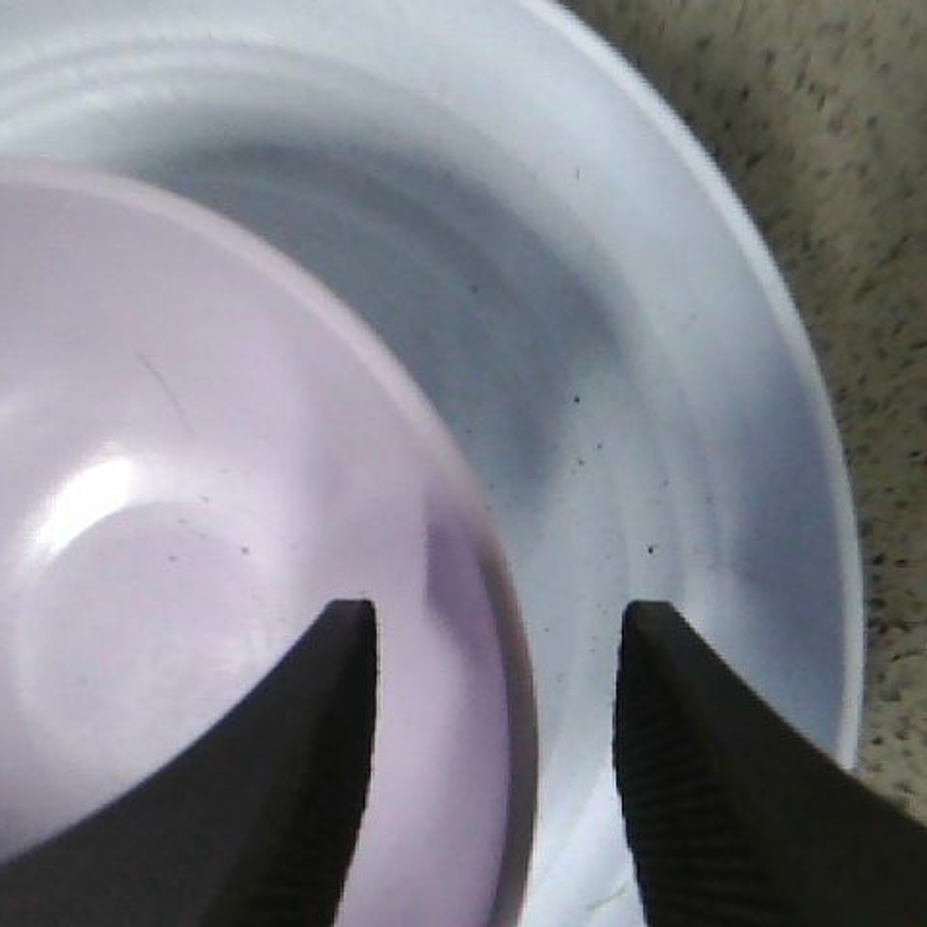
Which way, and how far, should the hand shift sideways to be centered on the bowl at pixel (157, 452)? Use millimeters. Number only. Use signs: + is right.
-57
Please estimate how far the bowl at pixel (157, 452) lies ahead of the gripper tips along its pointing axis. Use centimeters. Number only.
4.6
